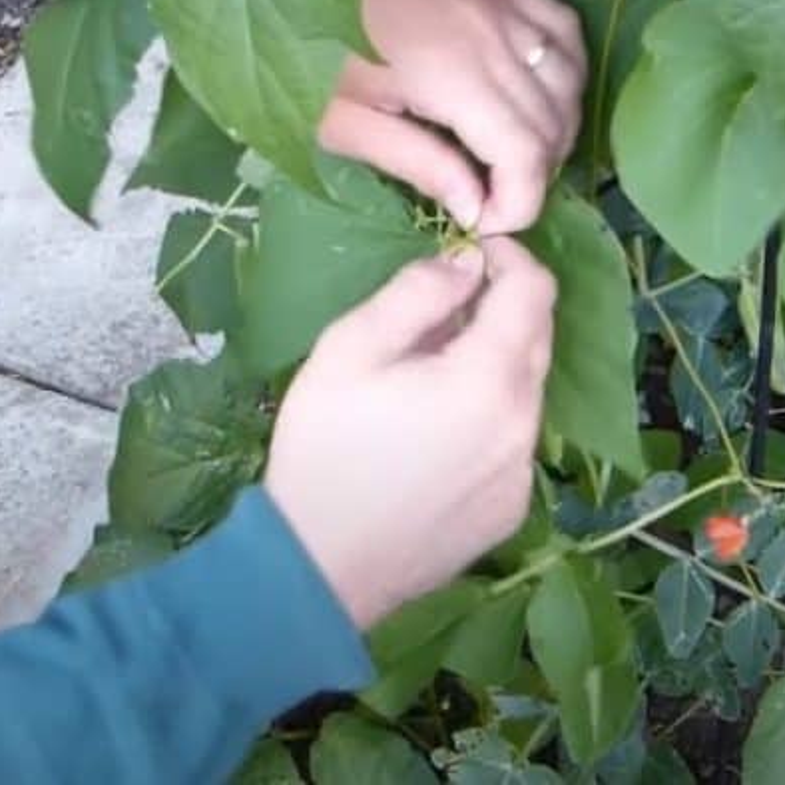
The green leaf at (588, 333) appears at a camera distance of 43.9 inches.
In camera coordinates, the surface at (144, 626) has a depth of 44.4 inches.
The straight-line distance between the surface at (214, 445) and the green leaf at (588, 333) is 11.0 inches.
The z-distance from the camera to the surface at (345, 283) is 45.0 inches.
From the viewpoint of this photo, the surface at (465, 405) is 43.7 inches away.
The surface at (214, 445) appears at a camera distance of 52.5 inches.
